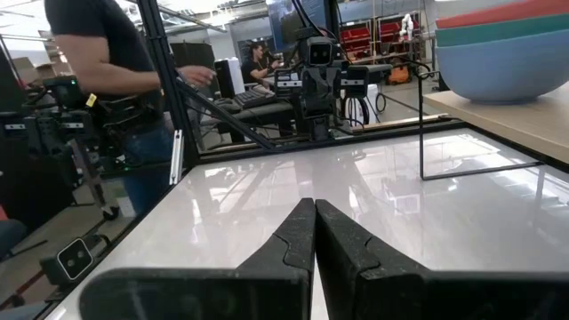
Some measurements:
Operator: From where the camera sits, does the person @ (108, 81) lie nearer than the surface at (506, 153)?
Robot: no
Operator: From where the camera sits, does the surface at (548, 40) lie nearer than the surface at (513, 283)?
Robot: no
Operator: From where the camera sits, does the surface at (525, 34) lie nearer than the surface at (184, 180)?
Robot: yes
Operator: From where the camera sits, does the surface at (332, 260) lie nearer than the surface at (239, 36)?
Robot: yes
Operator: I'd like to know the distance between the surface at (513, 283) and the person @ (108, 81). Roughly is fine.
Robot: about 980 mm
